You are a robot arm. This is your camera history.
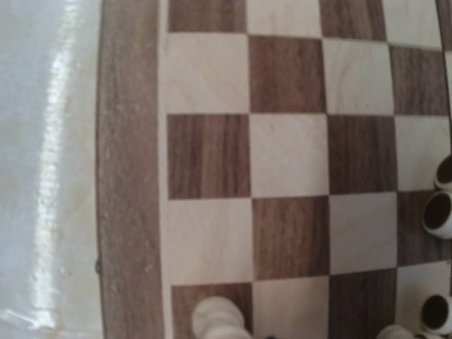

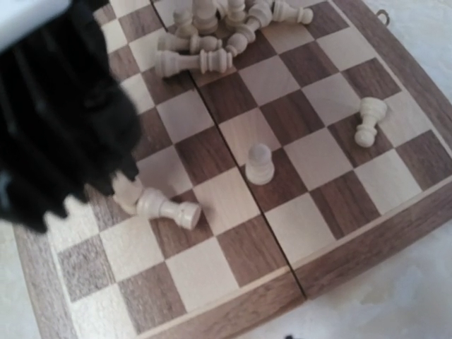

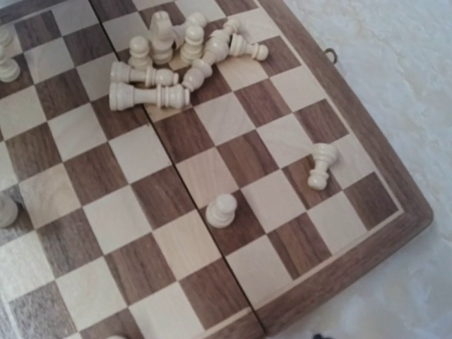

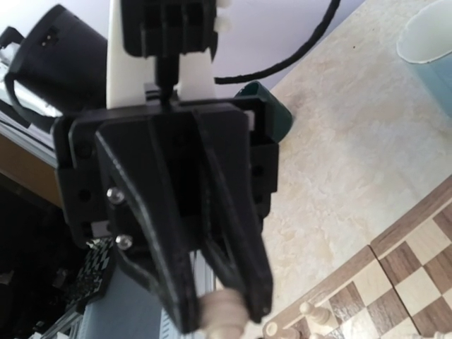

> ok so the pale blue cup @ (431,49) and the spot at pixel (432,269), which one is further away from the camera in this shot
pale blue cup @ (431,49)
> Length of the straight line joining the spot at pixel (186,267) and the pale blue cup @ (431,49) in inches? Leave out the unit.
13.1
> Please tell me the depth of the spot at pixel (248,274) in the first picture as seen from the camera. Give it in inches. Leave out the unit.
5.0
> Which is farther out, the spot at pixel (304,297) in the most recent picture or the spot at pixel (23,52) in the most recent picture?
spot at pixel (304,297) in the most recent picture
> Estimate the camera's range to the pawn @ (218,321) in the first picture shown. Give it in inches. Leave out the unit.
4.1
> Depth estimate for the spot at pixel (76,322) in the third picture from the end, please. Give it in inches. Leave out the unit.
7.2
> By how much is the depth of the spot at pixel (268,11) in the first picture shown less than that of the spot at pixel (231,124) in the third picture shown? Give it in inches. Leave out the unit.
3.8
